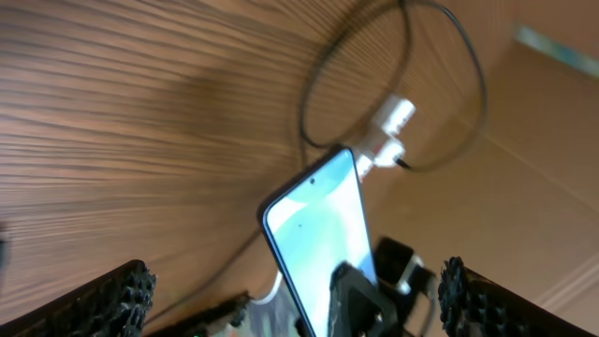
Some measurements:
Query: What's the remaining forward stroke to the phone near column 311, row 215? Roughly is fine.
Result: Roughly 8 cm.
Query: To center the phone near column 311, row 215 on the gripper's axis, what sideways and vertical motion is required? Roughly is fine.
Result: 1 cm right and 3 cm down.
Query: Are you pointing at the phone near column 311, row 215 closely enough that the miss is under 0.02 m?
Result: Nope.
